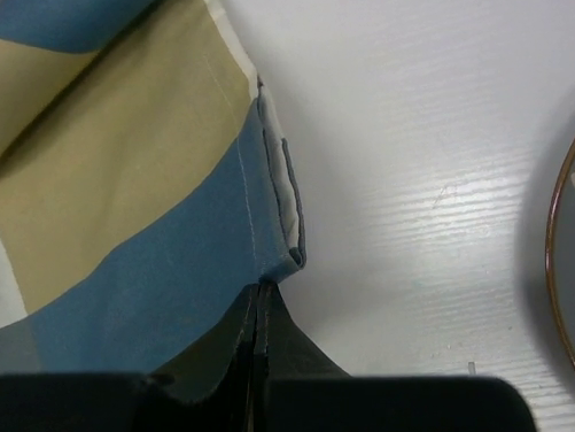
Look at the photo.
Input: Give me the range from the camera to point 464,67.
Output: about 22.2 cm
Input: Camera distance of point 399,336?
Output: about 21.6 cm
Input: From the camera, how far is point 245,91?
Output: about 22.1 cm
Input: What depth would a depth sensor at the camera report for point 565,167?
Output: about 18.8 cm
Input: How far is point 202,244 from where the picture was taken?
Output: about 21.5 cm
